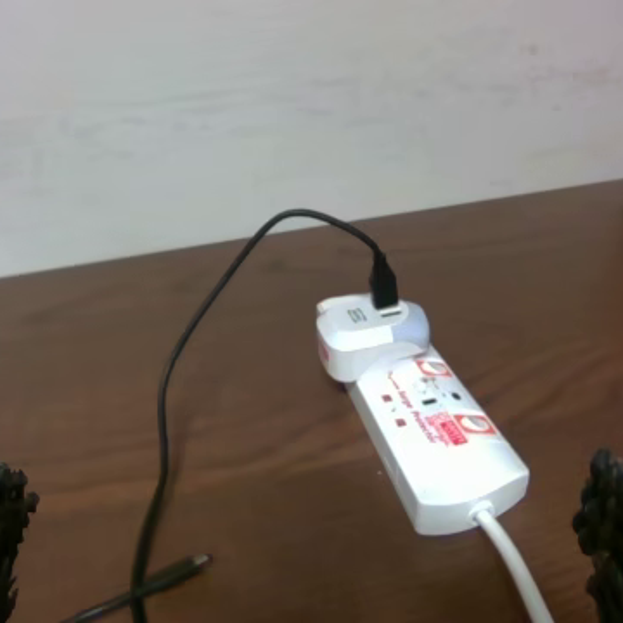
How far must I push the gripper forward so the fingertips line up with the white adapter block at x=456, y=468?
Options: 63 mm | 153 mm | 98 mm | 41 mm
153 mm
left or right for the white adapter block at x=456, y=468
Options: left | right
right
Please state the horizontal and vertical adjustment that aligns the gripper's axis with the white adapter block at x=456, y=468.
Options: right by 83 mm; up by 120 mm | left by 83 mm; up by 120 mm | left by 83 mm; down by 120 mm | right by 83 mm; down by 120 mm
right by 83 mm; down by 120 mm
